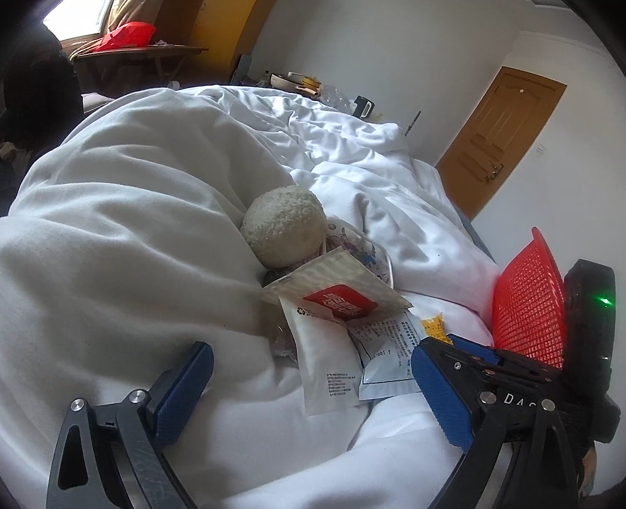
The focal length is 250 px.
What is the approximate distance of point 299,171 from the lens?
344 millimetres

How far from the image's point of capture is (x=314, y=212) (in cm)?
18.6

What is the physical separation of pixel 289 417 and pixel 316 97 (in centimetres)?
212.0

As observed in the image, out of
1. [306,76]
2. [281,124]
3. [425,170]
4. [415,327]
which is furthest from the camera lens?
[306,76]

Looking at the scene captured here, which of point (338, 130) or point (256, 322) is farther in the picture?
point (338, 130)

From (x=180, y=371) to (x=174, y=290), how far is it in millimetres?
43

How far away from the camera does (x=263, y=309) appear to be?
159 mm

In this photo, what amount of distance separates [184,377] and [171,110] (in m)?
0.202

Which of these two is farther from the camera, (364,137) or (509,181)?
(509,181)

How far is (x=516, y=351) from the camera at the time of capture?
186 mm

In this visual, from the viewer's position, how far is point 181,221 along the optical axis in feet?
0.419

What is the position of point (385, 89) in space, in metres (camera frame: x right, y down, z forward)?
(0.688, -1.603, 1.926)

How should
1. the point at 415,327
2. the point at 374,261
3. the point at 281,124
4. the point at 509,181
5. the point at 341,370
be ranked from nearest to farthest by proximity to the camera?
1. the point at 341,370
2. the point at 415,327
3. the point at 374,261
4. the point at 281,124
5. the point at 509,181

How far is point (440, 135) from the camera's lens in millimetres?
2228

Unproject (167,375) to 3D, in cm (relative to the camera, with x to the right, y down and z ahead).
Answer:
(-5.6, 4.5, 7.4)

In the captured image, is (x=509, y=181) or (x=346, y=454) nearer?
(x=346, y=454)

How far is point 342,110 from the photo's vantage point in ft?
5.828

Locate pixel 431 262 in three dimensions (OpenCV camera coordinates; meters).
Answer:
(0.144, 0.008, 0.277)

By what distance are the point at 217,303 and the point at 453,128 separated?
9.704 ft

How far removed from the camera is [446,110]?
6.603ft

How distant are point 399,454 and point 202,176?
0.728 ft

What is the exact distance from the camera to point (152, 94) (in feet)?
0.513

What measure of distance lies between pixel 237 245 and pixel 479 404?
16.0 centimetres
